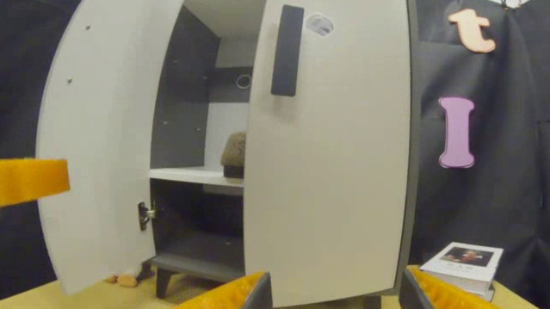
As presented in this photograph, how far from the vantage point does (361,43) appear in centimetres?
39.2

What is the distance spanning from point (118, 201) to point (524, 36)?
1556mm

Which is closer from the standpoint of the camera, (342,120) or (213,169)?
(342,120)

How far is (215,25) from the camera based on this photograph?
2.221 feet

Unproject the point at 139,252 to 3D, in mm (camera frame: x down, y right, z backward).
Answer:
(200, -268, -448)

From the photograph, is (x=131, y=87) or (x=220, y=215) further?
(x=220, y=215)

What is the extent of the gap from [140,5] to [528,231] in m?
1.472

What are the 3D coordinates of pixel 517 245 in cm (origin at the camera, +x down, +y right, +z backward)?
(42.0, 96.5, -73.5)

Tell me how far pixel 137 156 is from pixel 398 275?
0.525m

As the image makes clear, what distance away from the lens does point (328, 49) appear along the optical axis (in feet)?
1.256

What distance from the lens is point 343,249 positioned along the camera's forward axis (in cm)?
37.6

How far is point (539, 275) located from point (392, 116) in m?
1.091

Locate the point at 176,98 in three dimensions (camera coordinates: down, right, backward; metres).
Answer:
(-0.146, -0.233, -0.601)

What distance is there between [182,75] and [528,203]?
129.8 cm

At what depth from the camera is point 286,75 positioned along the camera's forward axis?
0.362 m

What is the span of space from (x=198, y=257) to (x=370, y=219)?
1.145ft

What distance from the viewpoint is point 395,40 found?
0.401 metres

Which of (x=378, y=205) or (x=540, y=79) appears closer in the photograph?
(x=378, y=205)

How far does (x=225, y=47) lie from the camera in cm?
77.4

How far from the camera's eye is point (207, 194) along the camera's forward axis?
0.741m

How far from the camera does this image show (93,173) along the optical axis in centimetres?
36.7
